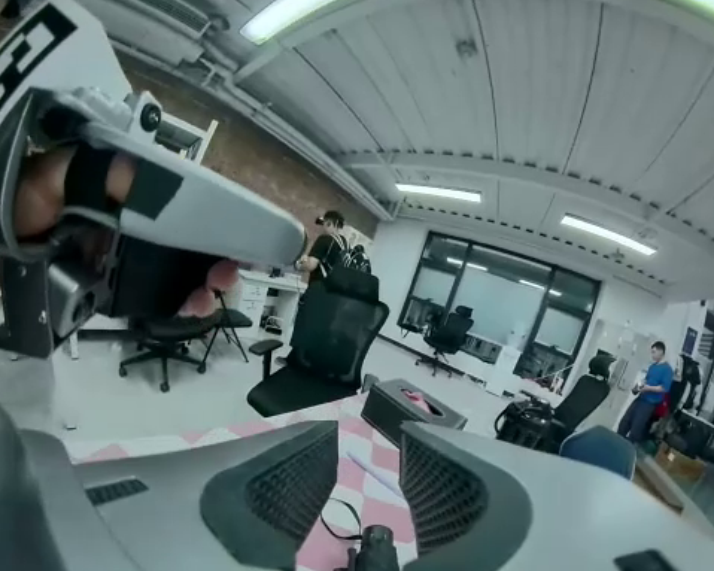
How far off is the spot at pixel x=416, y=181 from whoever took this picture? 3.60 m.
How far off is the spot at pixel x=283, y=400 from whoever took this picture? 0.99 m.
How far off is the spot at pixel x=497, y=173 from whoever took this picture? 2.22 m.
How far off is the spot at pixel x=400, y=178 from whoever took this picture? 3.62 m.
How far off is the spot at pixel x=489, y=391 from whoever took this picture? 3.33 m.
How far off is the spot at pixel x=418, y=363 from whoever took this picture? 3.75 m.
What's the camera's distance to the spot at pixel x=395, y=218? 5.13 m.
